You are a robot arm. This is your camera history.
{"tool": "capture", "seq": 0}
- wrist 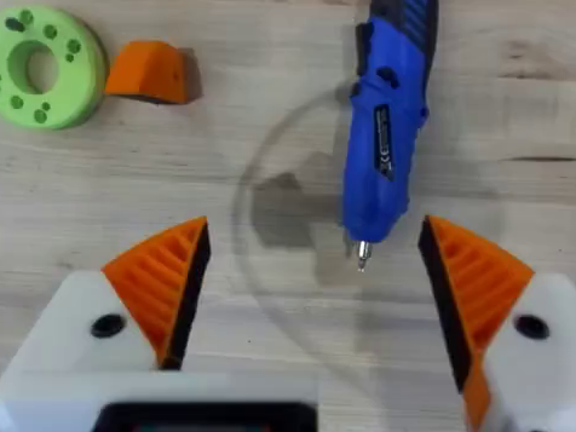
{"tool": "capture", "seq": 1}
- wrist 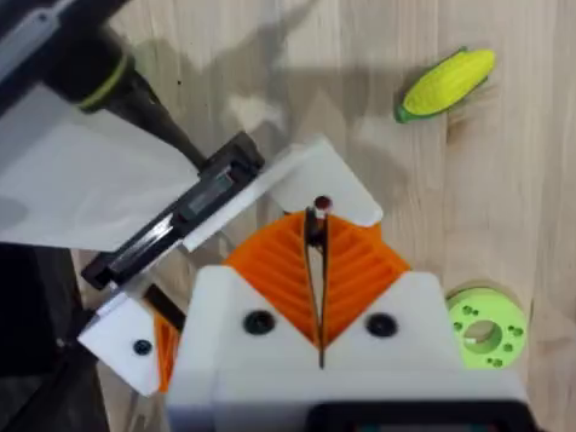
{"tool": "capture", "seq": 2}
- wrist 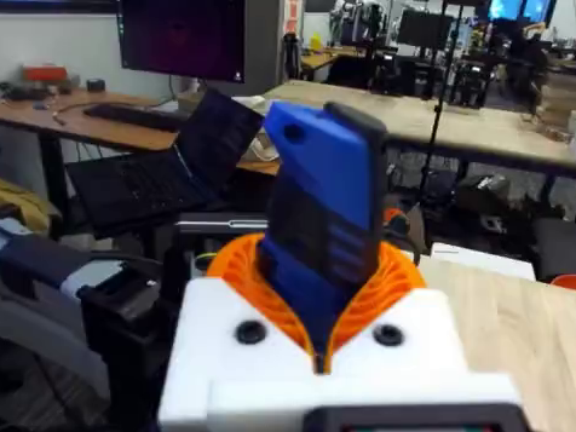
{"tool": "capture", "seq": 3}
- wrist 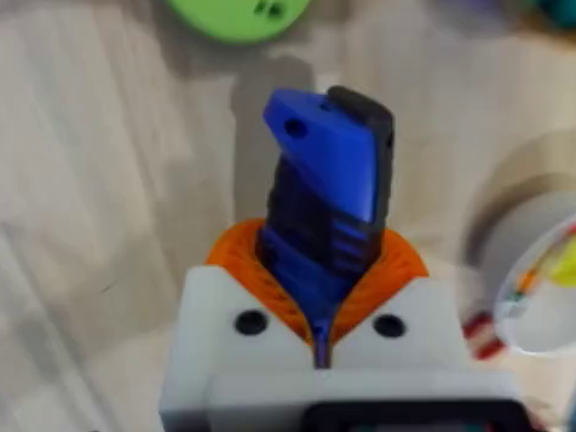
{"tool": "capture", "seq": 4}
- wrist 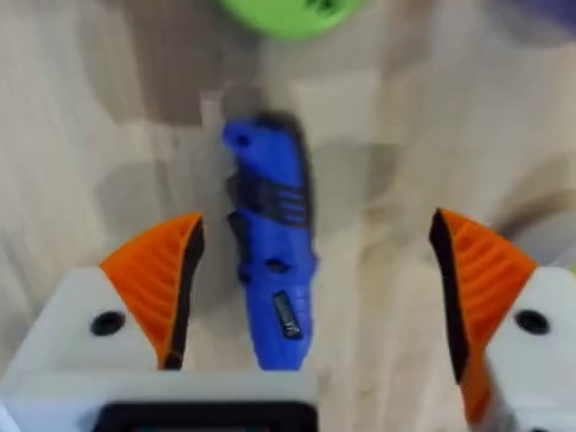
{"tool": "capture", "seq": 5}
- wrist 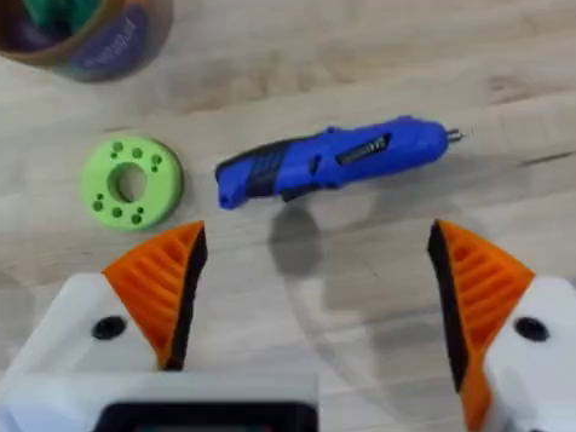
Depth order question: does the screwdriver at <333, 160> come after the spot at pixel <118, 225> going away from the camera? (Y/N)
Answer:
N
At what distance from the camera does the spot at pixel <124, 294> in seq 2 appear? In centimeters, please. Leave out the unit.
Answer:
37.6
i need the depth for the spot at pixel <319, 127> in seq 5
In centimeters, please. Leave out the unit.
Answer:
41.3
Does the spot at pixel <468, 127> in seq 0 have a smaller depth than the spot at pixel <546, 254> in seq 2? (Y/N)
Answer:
Y
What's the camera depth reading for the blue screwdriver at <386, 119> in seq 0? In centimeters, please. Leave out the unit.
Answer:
28.9
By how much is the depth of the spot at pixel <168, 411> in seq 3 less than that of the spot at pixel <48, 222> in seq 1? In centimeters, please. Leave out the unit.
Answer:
4.4
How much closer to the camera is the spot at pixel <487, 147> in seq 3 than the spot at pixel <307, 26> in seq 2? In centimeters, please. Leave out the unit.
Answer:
393.4
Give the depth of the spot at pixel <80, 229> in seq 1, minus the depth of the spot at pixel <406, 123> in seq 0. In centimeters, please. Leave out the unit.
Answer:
-11.1
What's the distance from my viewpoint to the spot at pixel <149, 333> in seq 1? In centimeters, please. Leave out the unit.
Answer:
25.0
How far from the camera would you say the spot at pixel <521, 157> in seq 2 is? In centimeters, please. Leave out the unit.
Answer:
190.2
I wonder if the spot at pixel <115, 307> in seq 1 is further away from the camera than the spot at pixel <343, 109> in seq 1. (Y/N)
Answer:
N
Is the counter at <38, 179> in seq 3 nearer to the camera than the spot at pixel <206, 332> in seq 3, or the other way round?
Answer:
spot at pixel <206, 332> in seq 3
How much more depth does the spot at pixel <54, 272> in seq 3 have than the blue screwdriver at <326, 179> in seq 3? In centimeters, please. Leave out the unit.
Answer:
15.4
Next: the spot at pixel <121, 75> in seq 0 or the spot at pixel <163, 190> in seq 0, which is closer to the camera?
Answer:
spot at pixel <121, 75> in seq 0
